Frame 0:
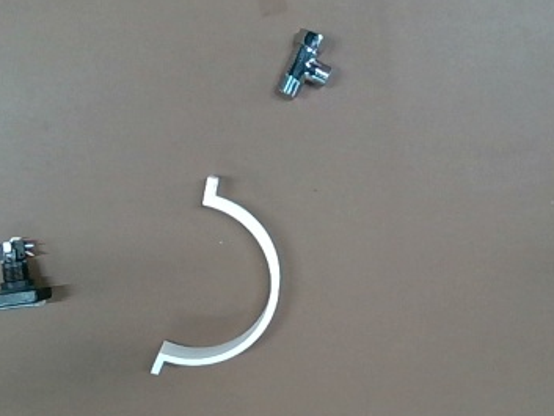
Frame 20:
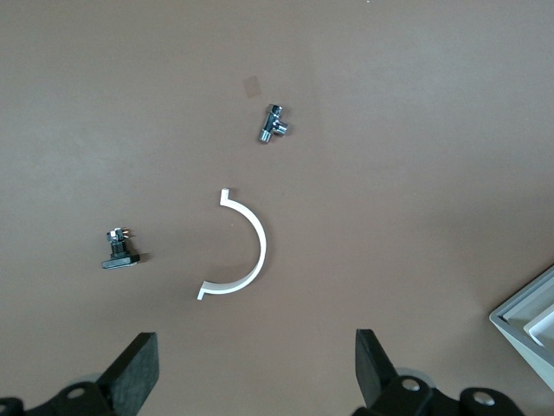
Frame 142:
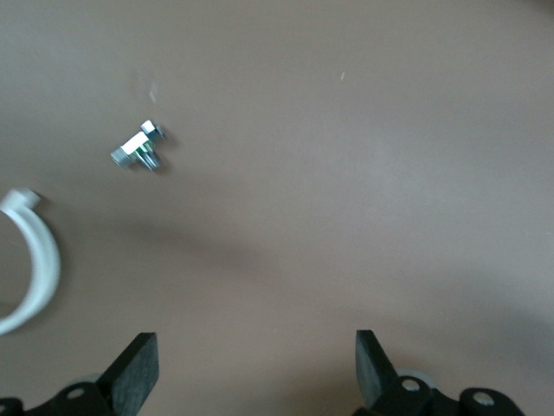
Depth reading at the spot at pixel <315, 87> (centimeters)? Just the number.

37.5

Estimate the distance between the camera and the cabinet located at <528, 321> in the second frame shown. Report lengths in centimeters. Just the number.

54.1

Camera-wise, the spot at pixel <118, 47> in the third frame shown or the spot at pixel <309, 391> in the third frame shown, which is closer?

spot at pixel <118, 47> in the third frame shown

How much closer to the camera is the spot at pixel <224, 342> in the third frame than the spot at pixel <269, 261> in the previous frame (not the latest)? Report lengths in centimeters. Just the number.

16.8

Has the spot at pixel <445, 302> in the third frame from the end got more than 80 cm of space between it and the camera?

No

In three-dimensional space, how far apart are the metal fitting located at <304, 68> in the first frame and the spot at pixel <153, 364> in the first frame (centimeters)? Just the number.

31.0

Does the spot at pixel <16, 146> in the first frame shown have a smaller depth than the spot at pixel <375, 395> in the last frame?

No

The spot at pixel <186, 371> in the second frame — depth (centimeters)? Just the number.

61.4

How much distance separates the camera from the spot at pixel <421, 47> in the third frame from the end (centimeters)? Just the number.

54.0

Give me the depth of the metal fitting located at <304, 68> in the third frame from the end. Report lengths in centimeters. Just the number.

53.1

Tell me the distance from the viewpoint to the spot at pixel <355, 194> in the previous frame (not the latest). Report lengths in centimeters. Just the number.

55.5

